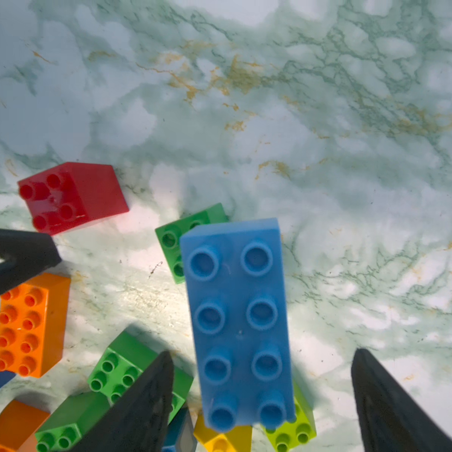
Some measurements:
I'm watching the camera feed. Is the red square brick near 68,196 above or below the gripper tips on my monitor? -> above
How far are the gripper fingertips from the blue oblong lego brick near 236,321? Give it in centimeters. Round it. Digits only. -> 3
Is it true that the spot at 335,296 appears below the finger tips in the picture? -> no
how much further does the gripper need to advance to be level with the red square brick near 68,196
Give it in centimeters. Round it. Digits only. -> 7
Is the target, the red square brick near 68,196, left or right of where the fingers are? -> left
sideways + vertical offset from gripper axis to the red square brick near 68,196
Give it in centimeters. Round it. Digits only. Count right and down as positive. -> [-10, -4]
